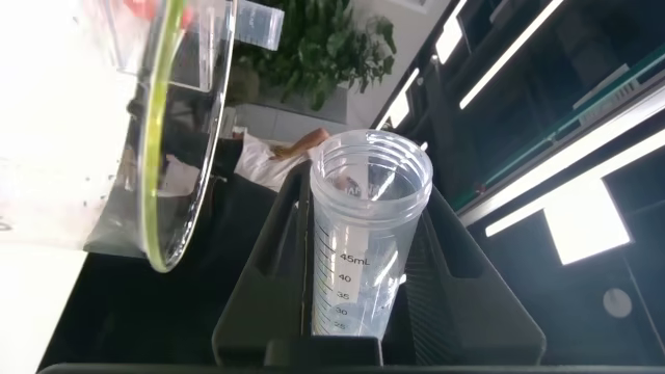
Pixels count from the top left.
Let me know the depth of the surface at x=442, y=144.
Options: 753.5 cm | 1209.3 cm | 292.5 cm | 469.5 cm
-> 469.5 cm
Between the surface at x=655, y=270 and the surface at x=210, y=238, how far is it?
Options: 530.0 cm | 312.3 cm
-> 312.3 cm
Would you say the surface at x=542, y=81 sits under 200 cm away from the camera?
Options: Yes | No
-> No
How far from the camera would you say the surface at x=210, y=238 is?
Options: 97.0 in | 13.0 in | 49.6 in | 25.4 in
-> 25.4 in
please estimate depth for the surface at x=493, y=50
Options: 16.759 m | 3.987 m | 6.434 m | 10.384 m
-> 3.987 m
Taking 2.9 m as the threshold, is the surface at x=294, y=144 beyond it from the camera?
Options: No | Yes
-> No
